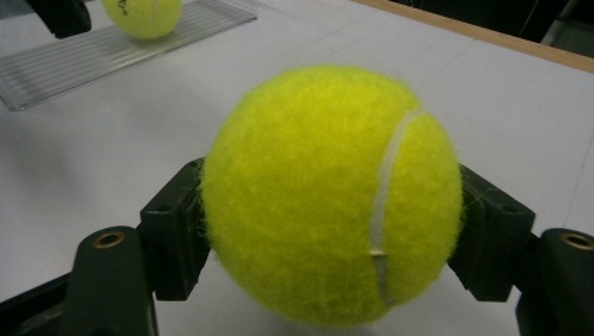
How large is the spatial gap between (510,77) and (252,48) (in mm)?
237

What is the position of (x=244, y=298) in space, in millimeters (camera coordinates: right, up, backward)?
(-22, -56, -131)

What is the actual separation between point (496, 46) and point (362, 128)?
35.1 cm

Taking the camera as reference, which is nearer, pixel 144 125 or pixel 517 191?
pixel 517 191

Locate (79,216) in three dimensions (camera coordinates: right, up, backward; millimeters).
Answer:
(-112, -25, -157)

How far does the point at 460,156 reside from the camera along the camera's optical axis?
196 millimetres

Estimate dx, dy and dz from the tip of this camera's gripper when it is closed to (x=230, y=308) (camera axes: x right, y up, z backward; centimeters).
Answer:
(-3.7, -5.1, -1.6)

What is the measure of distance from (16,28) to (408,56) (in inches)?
15.21

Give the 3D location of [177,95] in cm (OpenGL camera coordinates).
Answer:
(-9.1, 5.6, -23.4)

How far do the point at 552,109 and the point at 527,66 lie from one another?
0.07 m

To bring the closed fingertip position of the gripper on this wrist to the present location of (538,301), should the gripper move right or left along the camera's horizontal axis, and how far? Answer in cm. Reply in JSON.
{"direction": "right", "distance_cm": 3.9}

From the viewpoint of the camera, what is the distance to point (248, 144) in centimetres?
5.2

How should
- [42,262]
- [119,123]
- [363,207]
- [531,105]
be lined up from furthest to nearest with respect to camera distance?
[531,105] > [119,123] > [42,262] > [363,207]

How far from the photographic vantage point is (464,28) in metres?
0.38

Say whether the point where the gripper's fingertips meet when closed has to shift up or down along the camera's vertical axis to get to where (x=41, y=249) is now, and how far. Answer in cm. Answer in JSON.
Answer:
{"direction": "down", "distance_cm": 3.0}

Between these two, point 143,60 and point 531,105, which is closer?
point 531,105

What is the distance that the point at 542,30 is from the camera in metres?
1.19

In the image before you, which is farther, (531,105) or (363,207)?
(531,105)

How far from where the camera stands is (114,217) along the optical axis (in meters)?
0.16

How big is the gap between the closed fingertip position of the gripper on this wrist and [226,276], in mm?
63

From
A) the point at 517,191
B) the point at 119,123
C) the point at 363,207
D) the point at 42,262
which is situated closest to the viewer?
the point at 363,207

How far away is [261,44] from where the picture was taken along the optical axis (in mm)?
300

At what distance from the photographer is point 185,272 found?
0.07 meters

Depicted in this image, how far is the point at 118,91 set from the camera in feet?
0.77

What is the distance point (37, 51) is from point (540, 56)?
0.48 meters

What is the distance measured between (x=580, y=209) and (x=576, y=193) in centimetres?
1.2

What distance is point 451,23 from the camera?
0.40 m
